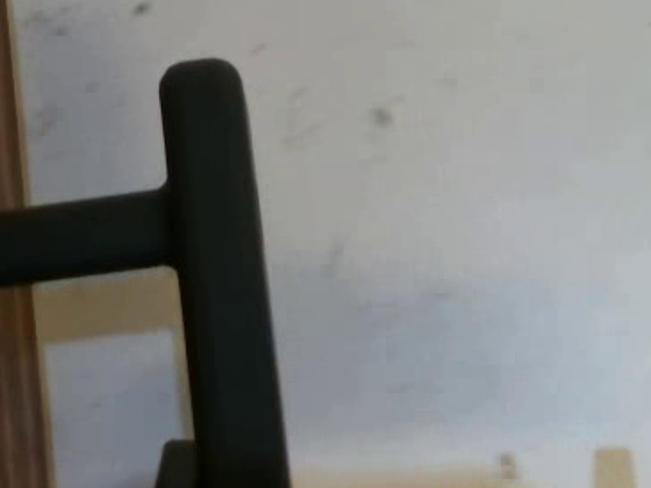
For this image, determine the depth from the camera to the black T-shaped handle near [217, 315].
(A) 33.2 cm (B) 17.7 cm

B

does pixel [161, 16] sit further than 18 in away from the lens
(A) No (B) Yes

A

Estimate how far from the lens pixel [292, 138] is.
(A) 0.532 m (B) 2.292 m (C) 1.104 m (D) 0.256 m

D

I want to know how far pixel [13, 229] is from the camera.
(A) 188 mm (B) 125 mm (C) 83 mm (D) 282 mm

A

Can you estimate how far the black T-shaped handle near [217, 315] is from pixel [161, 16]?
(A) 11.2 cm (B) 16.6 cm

A

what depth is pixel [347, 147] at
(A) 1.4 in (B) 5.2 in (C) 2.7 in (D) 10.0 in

D

